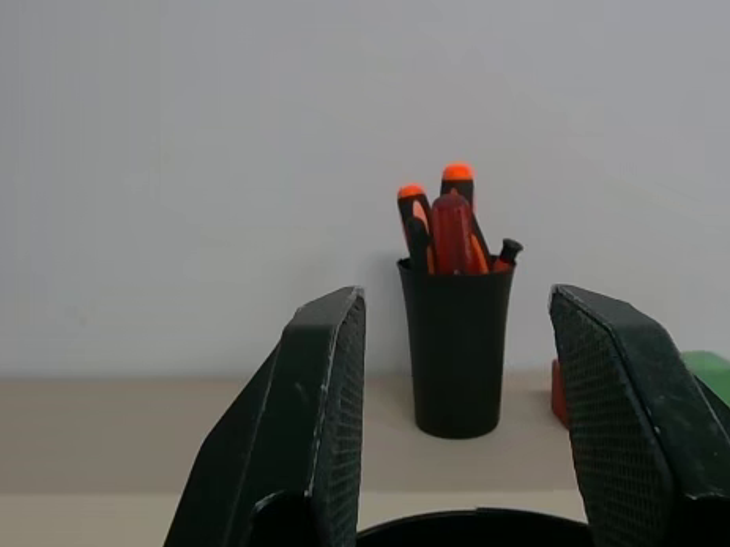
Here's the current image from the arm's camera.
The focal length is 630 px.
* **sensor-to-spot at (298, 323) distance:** 8.2 cm
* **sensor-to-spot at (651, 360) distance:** 7.0 cm
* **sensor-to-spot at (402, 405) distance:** 49.8 cm
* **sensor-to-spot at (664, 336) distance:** 7.3 cm
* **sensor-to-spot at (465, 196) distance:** 44.7 cm
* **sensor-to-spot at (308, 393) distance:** 7.0 cm
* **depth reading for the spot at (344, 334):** 8.3 cm
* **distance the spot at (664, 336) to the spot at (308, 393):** 4.2 cm
